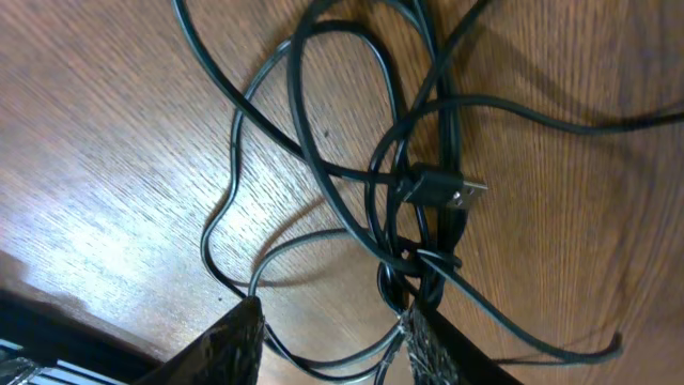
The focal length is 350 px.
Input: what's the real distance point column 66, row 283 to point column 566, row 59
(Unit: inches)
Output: 10 in
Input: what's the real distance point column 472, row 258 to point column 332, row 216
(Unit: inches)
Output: 3 in
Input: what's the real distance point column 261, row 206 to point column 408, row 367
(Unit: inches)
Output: 9 in
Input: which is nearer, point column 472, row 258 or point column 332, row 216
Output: point column 332, row 216
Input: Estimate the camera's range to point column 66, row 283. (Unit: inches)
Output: 7 in
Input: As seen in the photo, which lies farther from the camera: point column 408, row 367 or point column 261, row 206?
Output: point column 408, row 367
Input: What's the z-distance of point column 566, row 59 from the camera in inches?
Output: 5 in
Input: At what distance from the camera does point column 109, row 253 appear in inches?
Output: 7 in
